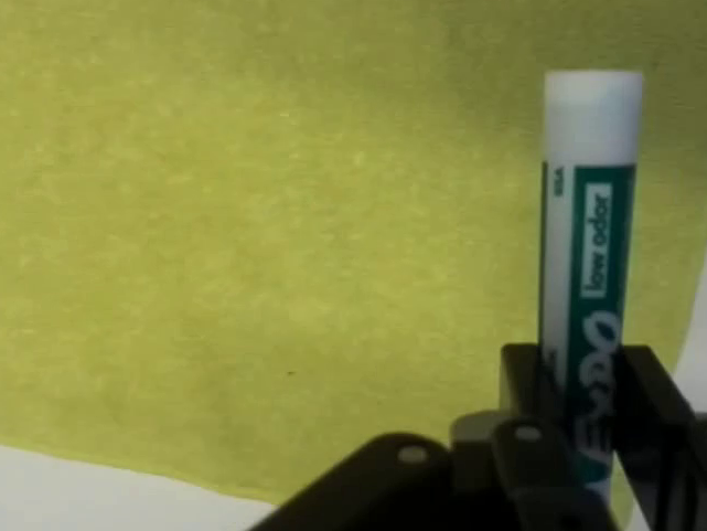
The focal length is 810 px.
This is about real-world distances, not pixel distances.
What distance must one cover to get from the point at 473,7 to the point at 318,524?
20.7 centimetres

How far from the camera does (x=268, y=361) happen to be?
300 millimetres

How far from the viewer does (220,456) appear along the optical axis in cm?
30.9

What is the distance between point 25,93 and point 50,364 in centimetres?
9.9

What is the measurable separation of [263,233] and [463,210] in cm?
7.2

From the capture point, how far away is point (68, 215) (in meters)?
0.30

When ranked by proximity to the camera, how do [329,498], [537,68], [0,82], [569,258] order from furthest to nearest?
1. [0,82]
2. [537,68]
3. [569,258]
4. [329,498]

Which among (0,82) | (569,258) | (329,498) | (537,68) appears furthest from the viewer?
(0,82)

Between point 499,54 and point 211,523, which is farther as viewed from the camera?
point 211,523

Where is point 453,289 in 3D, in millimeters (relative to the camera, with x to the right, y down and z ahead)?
(36, 9, 283)

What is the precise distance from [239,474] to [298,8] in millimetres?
170

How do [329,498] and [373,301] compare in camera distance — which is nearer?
[329,498]

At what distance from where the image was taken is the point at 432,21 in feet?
0.89

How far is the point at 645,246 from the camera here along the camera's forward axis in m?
0.27

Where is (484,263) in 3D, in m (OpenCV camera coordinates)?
(0.046, -0.001, 0.279)

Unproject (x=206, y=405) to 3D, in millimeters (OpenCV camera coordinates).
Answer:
(-54, 52, 307)

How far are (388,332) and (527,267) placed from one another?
5.5 cm

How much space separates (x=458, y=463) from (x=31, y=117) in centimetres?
23.4

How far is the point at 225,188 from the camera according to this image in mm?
293

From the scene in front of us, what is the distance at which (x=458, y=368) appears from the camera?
286mm

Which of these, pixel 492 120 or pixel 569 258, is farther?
pixel 492 120

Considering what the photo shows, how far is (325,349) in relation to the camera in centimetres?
29.5

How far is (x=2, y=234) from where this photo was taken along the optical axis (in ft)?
1.02
